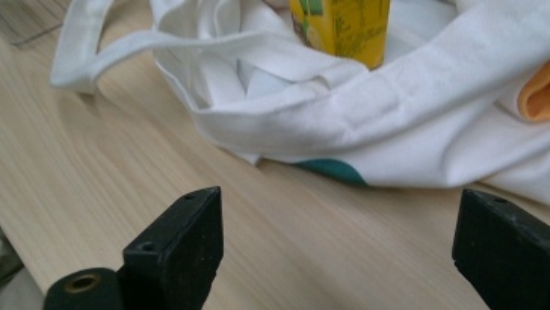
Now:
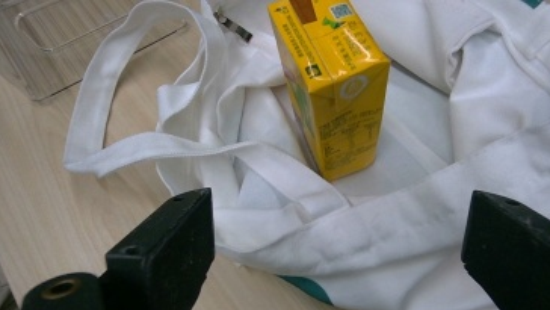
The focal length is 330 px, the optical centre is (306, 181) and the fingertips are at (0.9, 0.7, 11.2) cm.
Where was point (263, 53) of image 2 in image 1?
out of view
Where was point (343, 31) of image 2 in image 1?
out of view
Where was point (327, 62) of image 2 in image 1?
out of view
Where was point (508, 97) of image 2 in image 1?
out of view
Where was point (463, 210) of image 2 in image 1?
[493, 45]
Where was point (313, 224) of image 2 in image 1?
[333, 93]
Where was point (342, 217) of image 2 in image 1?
[363, 81]
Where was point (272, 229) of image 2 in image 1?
[289, 104]
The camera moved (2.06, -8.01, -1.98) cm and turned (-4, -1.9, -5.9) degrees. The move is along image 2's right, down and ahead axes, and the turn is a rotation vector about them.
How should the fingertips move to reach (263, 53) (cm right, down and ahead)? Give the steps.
Match in image 1: out of view, so can't triangulate
Estimated depth ≈ 27.2 cm
Right of the camera = (x − centre x) × depth / focal length = (263 − 306) × 27.2 / 330 = -3.5 cm
Down from the camera = (y − centre y) × depth / focal length = (53 − 181) × 27.2 / 330 = -10.6 cm
Offset = (right, down, depth) − fingertips = (-3.5, -10.6, 27.2) − (0.9, 0.7, 11.2) = (-4.4, -11.3, 16.0) cm
Would the fingertips close on that exact spot? no
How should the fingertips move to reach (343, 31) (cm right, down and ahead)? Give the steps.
Match in image 1: out of view, so can't triangulate
Estimated depth ≈ 15.7 cm
Right of the camera = (x − centre x) × depth / focal length = (343 − 306) × 15.7 / 330 = 1.8 cm
Down from the camera = (y − centre y) × depth / focal length = (31 − 181) × 15.7 / 330 = -7.1 cm
Offset = (right, down, depth) − fingertips = (1.8, -7.1, 15.7) − (0.9, 0.7, 11.2) = (0.9, -7.8, 4.5) cm
Would the fingertips close on that exact spot? no
